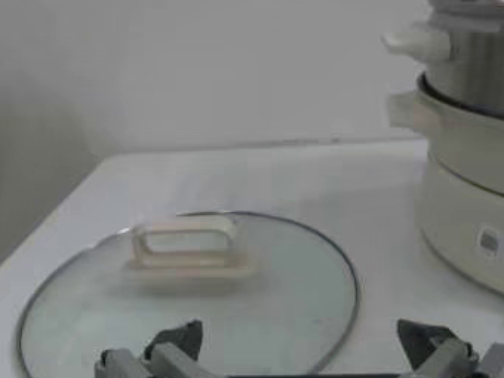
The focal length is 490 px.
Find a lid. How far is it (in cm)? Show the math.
Position in the image: (243, 272)
Opposite edges: (17, 344), (354, 271)
Size in pixels = √((354 − 17)² + (344 − 271)²) = 345 px
Physical size ≈ 28.1 cm
Distance = focal length × physical size / size in pixels = 490 × 28.1 / 345 = 39.9 cm
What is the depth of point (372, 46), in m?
0.681
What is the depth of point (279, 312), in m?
0.394
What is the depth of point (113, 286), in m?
0.438
